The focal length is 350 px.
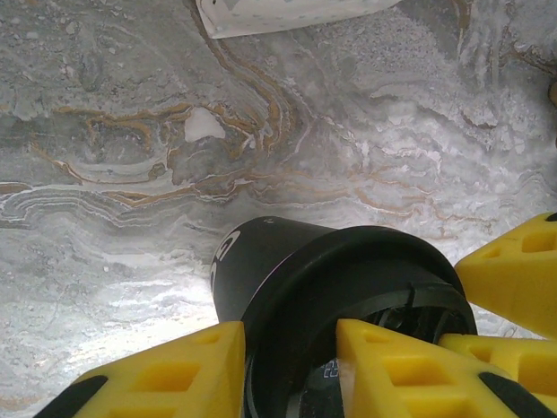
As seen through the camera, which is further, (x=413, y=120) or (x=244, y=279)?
(x=413, y=120)

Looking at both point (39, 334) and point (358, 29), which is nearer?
point (39, 334)

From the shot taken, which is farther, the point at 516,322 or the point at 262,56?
the point at 262,56

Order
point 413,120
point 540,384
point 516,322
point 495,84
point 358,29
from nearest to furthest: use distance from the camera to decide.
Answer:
point 540,384 → point 516,322 → point 358,29 → point 413,120 → point 495,84

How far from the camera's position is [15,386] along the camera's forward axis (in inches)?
6.89

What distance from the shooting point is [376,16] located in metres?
0.217

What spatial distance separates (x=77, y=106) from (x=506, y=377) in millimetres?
188

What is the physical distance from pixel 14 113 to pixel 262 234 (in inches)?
4.86

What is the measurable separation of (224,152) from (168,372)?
14.0cm

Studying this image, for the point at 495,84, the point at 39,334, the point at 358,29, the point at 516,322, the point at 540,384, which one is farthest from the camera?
the point at 495,84

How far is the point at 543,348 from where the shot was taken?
86 mm

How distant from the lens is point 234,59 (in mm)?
189

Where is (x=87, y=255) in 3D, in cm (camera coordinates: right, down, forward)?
(-9.6, 2.3, 17.8)

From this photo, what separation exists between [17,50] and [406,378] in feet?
0.636

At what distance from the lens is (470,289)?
0.127 metres

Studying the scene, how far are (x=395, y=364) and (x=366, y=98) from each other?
187 millimetres

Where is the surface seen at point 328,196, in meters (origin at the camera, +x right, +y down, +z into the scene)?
(0.032, -0.008, 0.224)

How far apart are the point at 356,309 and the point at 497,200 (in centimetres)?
25.3

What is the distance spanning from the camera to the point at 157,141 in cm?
18.1

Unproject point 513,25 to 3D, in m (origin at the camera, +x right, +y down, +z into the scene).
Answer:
(0.178, -0.139, 0.260)

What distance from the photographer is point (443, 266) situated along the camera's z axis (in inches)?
4.44

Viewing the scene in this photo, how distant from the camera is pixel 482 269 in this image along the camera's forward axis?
4.73 inches

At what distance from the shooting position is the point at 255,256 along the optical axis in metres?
0.138
